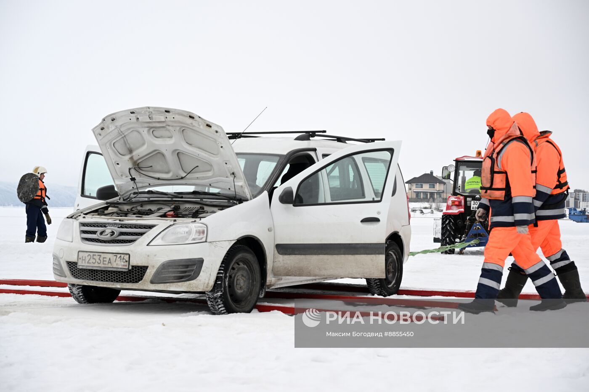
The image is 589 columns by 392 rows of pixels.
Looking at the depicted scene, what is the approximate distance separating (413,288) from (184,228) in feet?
11.4

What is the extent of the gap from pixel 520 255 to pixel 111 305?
4.04 metres

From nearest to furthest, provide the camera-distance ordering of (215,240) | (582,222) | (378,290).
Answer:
(215,240) < (378,290) < (582,222)

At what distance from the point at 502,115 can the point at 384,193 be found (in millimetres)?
1428

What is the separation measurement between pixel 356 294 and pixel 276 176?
2027mm

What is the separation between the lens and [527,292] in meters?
7.63

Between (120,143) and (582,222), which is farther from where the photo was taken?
(582,222)

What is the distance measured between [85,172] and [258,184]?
290cm

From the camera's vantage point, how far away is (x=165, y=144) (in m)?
6.46

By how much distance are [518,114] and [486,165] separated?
61cm

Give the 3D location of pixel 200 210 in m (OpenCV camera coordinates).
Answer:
(-0.90, 0.14, 6.28)

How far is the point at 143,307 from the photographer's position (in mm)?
6664

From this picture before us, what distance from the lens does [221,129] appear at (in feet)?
19.8

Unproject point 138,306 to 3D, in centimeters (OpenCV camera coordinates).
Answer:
(-159, 113, 670)

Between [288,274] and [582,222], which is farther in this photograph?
[582,222]

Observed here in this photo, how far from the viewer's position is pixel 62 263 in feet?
20.3

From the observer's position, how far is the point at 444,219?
1588cm

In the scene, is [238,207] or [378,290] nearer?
[238,207]

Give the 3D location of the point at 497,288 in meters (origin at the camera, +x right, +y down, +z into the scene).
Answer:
(1.78, 0.81, 5.75)

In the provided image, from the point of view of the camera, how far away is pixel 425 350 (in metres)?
4.57

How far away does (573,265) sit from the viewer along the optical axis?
6.49 metres

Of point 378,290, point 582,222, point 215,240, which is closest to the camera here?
point 215,240

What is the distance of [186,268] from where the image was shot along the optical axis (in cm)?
576
